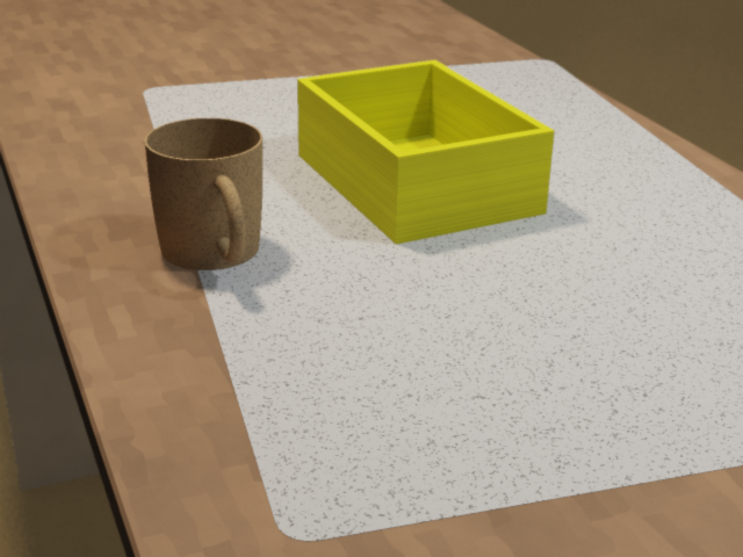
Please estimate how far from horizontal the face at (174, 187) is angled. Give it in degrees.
89
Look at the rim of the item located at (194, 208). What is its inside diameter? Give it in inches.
3
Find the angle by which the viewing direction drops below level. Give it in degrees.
28
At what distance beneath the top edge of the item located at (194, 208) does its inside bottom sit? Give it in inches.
3
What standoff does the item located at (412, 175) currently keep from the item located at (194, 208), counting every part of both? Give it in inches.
3
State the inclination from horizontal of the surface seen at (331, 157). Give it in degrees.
90
